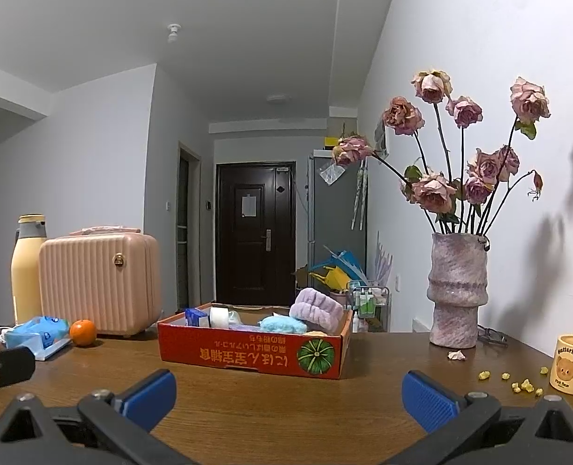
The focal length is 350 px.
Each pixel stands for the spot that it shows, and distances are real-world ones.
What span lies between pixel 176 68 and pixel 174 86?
13.85 inches

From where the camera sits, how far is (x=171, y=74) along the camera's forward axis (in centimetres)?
329.0

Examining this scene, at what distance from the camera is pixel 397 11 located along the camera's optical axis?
5.883 feet

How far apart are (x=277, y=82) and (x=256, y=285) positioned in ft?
9.608

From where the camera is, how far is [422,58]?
1.454 metres

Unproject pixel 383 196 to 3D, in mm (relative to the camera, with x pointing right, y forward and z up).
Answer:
(729, 2576, 291)

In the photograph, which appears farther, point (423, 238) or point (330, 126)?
point (330, 126)

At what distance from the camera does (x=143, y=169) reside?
2963mm

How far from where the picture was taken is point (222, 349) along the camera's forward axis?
1.788 feet

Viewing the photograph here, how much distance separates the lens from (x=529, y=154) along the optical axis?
2.225ft

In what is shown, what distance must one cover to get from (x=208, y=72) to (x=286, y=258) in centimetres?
288.1

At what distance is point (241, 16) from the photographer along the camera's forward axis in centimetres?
238.6

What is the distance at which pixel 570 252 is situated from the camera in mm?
527

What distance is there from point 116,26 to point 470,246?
2980mm

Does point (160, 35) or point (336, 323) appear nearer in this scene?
point (336, 323)

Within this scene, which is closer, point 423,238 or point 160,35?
point 423,238

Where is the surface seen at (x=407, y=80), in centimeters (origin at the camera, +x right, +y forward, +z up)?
(66.6, 175.5, 88.5)
